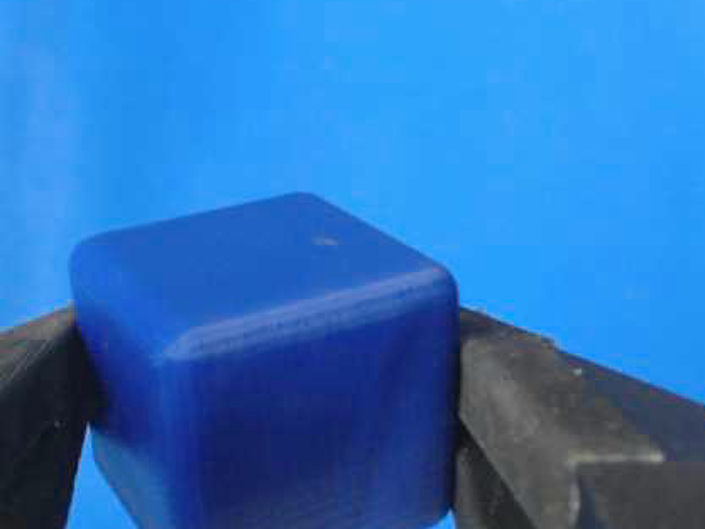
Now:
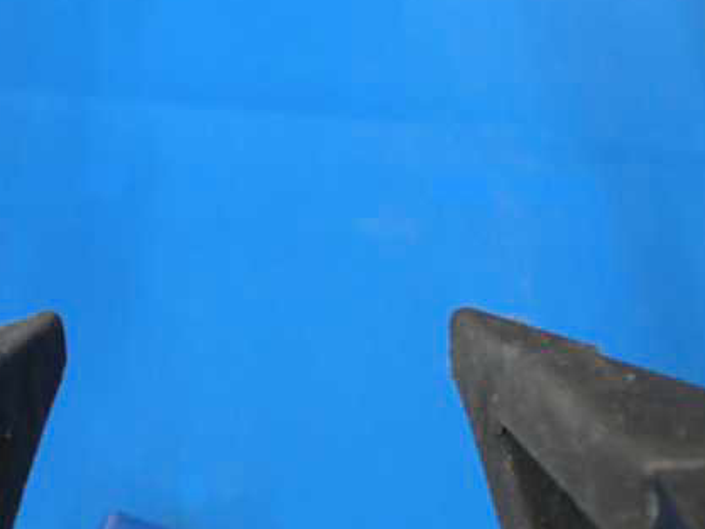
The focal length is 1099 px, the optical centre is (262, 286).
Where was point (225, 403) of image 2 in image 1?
[387, 179]
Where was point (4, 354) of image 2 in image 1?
on the gripper
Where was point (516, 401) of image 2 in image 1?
on the gripper
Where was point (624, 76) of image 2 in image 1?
out of view
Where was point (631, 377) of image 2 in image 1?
on the gripper
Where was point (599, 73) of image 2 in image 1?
out of view
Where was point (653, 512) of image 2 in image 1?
on the gripper
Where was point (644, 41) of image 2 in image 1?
out of view
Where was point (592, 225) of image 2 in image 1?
out of view
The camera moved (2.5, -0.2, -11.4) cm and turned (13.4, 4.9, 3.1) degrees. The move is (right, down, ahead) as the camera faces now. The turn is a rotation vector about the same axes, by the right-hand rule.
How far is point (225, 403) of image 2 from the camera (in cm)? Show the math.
Same point in image 1: (387, 179)
Lens distortion: small
With the camera's turn undone = (387, 179) rotated by (-13.4, -4.9, -3.1) degrees = (293, 433)
Shift in x = 293 - 225 = 68 px
Pixels from centre = 293 - 262 = 31 px
Depth = (focal length * move right - pixels from centre * move ahead) / shift = (1099 * 2.5 - 31 * (-11.4)) / 68 = (2747.5 - (-353.4)) / 68 = 3100.9 / 68 = 45.6 cm
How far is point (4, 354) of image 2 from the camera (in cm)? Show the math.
Same point in image 1: it moves with the camera, so can't triangulate
Estimated depth: about 13.2 cm
